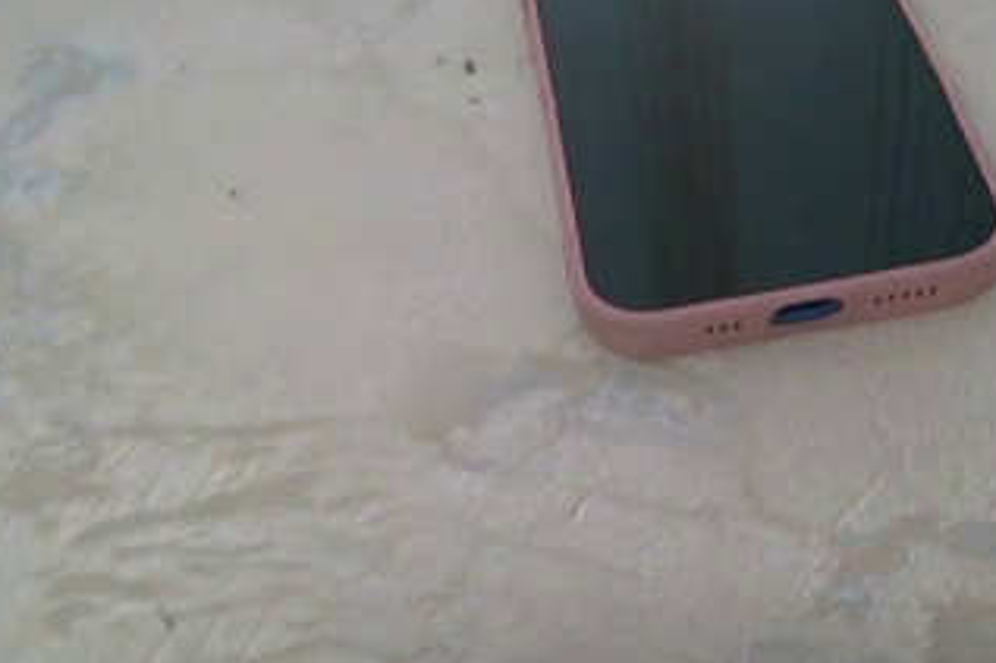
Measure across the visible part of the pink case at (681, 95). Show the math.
True span ≈ 7.3 cm
Endpoints: (545, 120), (929, 51)
Apparent span = √((929 − 545)² + (120 − 51)²) = 390 px
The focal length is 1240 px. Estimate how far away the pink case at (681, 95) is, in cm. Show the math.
Distance from the camera = focal length × true span / apparent span = 1240 × 7.3 / 390 = 23.2 cm
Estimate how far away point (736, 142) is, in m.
0.225
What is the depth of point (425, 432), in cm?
20.6
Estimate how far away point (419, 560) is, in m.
0.191
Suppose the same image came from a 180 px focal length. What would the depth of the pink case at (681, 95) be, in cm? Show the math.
Distance from the camera = focal length × true span / apparent span = 180 × 7.3 / 390 = 3.4 cm
